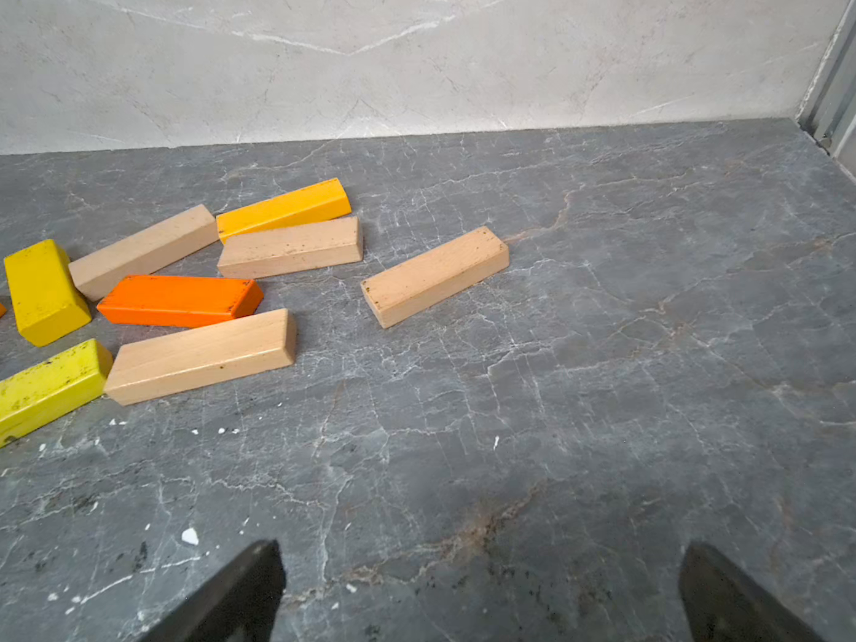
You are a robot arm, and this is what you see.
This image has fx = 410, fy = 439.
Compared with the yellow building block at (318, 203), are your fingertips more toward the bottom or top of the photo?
Bottom.
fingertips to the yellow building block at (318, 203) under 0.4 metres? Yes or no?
Yes.
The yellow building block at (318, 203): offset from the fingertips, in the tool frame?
Left by 0.125 metres, up by 0.027 metres and forward by 0.243 metres.
